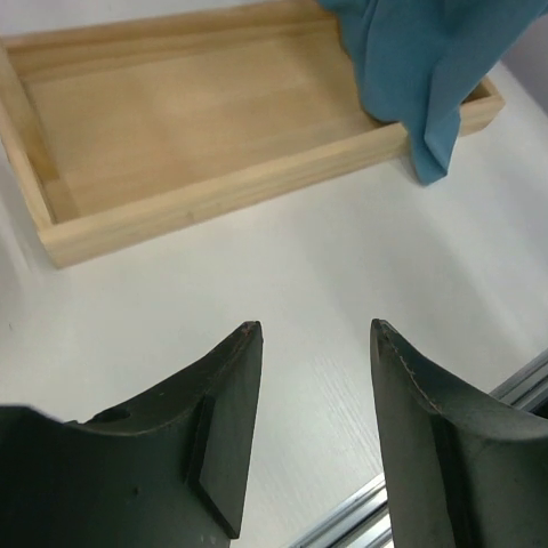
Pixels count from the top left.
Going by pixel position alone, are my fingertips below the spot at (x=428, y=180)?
Yes.
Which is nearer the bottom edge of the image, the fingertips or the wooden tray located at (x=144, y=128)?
The fingertips.
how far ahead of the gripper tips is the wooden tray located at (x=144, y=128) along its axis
Approx. 355mm.
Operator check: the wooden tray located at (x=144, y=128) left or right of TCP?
Left.
